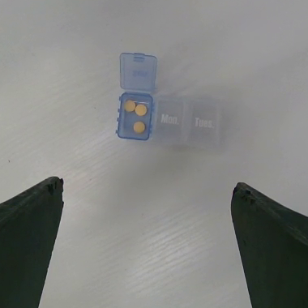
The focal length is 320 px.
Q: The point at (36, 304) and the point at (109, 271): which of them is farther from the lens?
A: the point at (109, 271)
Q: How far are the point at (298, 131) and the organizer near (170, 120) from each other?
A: 4.7 inches
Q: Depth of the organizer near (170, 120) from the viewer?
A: 10.4 inches
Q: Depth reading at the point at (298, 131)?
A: 11.4 inches
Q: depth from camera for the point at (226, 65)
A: 11.2 inches
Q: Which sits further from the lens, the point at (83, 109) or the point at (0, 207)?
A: the point at (83, 109)
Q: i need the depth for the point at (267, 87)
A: 11.3 inches
